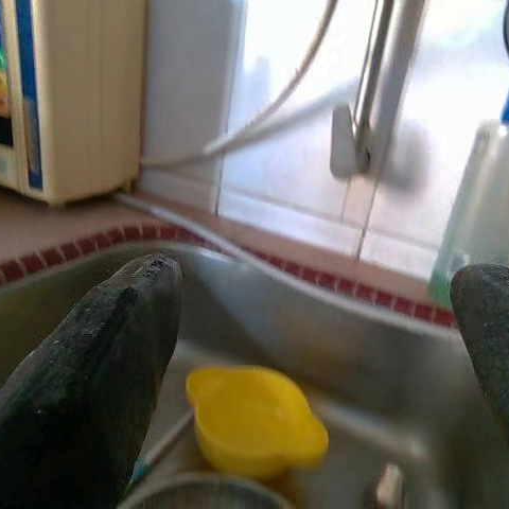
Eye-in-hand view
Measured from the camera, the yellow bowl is 40.2 cm away.
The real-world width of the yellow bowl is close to 11.1 cm.
